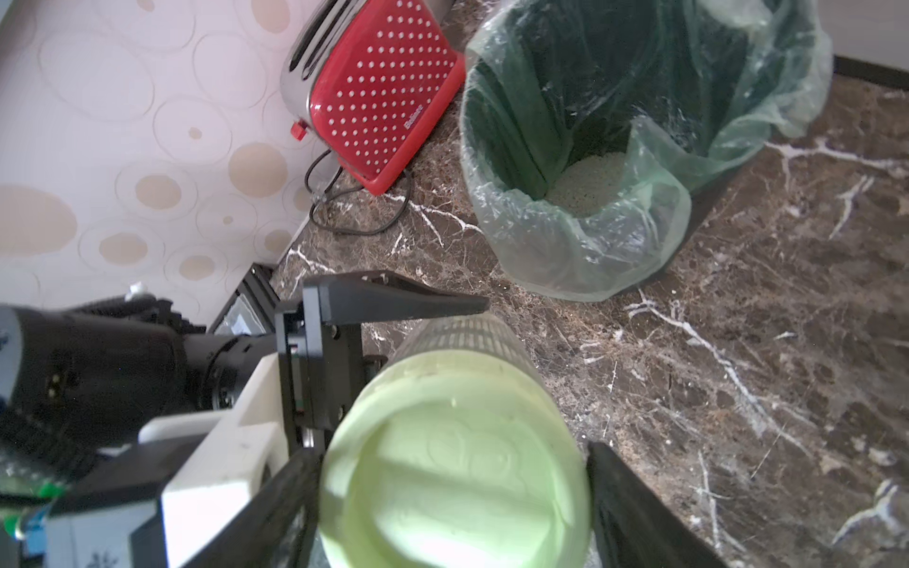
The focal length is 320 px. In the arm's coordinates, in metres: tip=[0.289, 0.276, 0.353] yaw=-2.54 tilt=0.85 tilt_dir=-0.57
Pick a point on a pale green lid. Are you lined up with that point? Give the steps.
Pale green lid: at (452, 473)
Where the gripper would land, going straight down: (454, 463)
Error right in the image ≈ 0.003 m
Error up in the image ≈ -0.001 m
Image right, in the arm's axes = (cos(yaw), sin(yaw)) = (cos(-2.54), sin(-2.54)) = (-0.824, -0.566)
Image up, in the arm's axes = (-sin(yaw), cos(yaw)) = (0.566, -0.824)
Move = error right · image right + error up · image up = 0.003 · (-0.824, -0.566) + (-0.001) · (0.566, -0.824) = (-0.003, -0.001) m
Goal = tip + move = (0.289, 0.276) + (-0.003, -0.001) = (0.286, 0.275) m
Length of the move = √((-0.003)² + (-0.001)²) = 0.003 m
Lined up (within 0.02 m)? 0.003 < 0.02, so yes
